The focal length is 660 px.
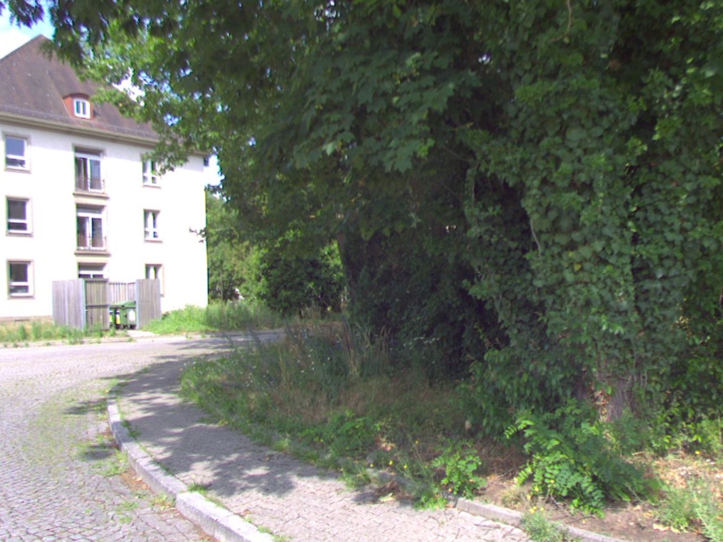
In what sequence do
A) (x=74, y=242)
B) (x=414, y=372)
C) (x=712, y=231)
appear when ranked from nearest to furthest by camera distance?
(x=712, y=231), (x=414, y=372), (x=74, y=242)

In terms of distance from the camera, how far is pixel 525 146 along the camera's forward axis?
4.65 metres

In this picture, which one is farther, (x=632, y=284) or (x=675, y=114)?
(x=632, y=284)

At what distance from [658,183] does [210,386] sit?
7.51 m

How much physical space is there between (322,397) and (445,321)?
109 inches

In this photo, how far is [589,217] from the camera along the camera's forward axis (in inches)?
183

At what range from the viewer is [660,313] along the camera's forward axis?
5.03 m

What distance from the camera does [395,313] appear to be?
10889 mm

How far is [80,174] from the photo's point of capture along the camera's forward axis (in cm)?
4485

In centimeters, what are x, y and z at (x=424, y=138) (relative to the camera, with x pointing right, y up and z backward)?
(40, 82, -429)

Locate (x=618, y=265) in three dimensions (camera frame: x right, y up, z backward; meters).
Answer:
(1.81, 0.04, -4.68)

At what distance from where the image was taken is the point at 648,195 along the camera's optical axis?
4.90 meters

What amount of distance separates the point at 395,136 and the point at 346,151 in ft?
3.21

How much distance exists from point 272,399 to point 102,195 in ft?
124

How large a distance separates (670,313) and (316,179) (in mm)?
6395

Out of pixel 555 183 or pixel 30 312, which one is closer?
pixel 555 183

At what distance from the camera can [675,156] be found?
4761 millimetres

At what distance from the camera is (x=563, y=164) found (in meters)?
4.53

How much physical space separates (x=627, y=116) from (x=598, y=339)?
150cm

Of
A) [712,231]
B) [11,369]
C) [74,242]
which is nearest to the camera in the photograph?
[712,231]

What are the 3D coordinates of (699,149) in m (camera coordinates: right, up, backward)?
(2.42, 0.84, -4.80)

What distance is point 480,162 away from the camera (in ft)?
16.3

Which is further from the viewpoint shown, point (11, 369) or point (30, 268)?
point (30, 268)
